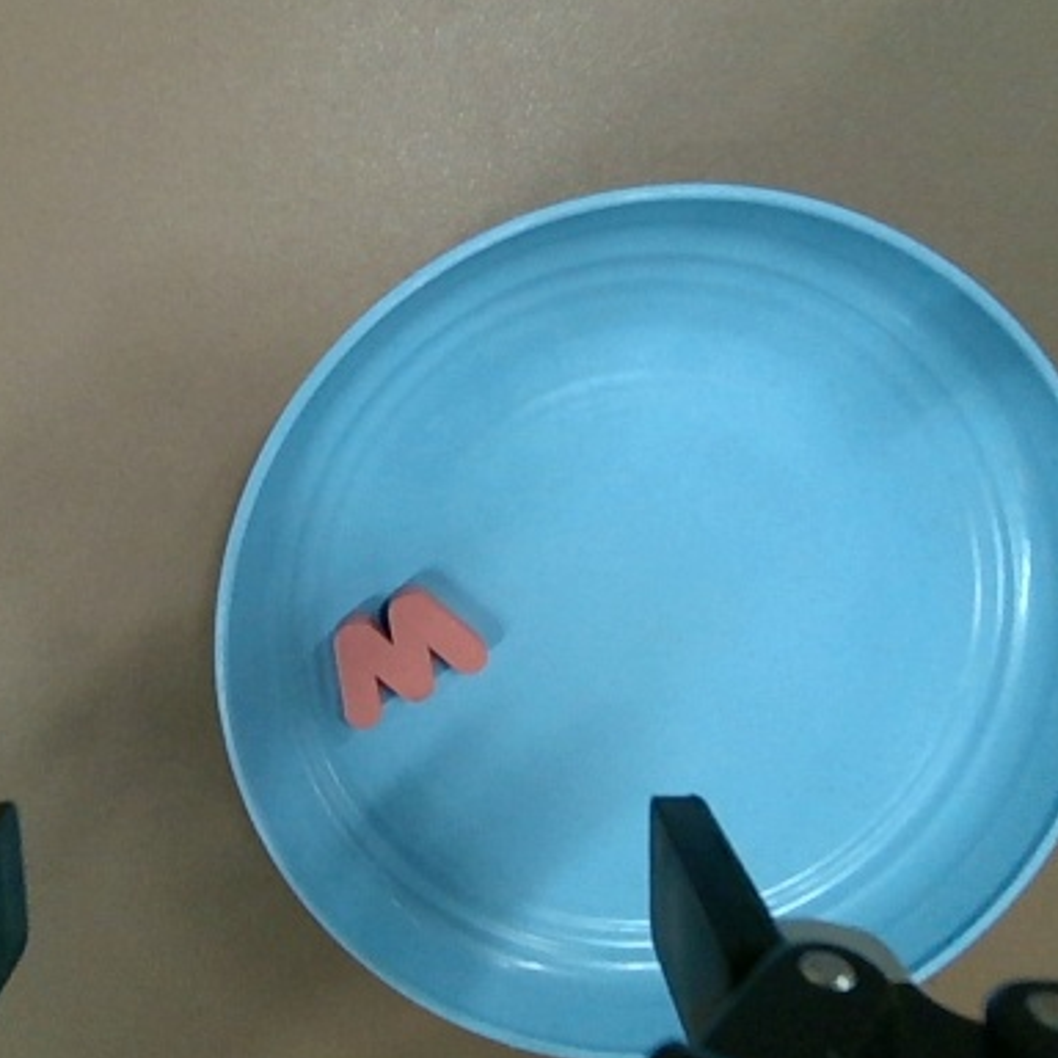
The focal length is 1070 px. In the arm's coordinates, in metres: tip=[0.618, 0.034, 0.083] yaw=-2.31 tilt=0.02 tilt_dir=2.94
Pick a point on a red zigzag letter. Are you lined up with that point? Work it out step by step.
Red zigzag letter: at (422, 629)
Going straight down, the gripper lands at: (353, 643)
Gap right in the picture ≈ 0.016 m
Gap up in the picture ≈ 0.003 m
Picture right, in the arm's axes = (cos(yaw), sin(yaw)) = (cos(-2.31), sin(-2.31)) = (-0.674, -0.739)
Picture up, in the arm's axes = (-sin(yaw), cos(yaw)) = (0.739, -0.674)
Move = gap right × picture right + gap up × picture up = 0.016 × (-0.674, -0.739) + 0.003 × (0.739, -0.674) = (-0.009, -0.014) m
New position = tip + move = (0.618, 0.034) + (-0.009, -0.014) = (0.609, 0.020) m
Length of the move = √((-0.009)² + (-0.014)²) = 0.017 m
Lined up (within 0.02 m)? 0.017 < 0.02, so yes
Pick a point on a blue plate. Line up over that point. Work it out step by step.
Blue plate: at (753, 489)
Going straight down, the gripper lands at: (353, 643)
Gap right in the picture ≈ 0.093 m
Gap up in the picture ≈ 0.033 m
Picture right, in the arm's axes = (cos(yaw), sin(yaw)) = (cos(-2.31), sin(-2.31)) = (-0.674, -0.739)
Picture up, in the arm's axes = (-sin(yaw), cos(yaw)) = (0.739, -0.674)
Move = gap right × picture right + gap up × picture up = 0.093 × (-0.674, -0.739) + 0.033 × (0.739, -0.674) = (-0.038, -0.091) m
New position = tip + move = (0.618, 0.034) + (-0.038, -0.091) = (0.580, -0.057) m
Length of the move = √((-0.038)² + (-0.091)²) = 0.099 m
Already lined up (within 0.02 m)? 0.099 ≥ 0.02, so no
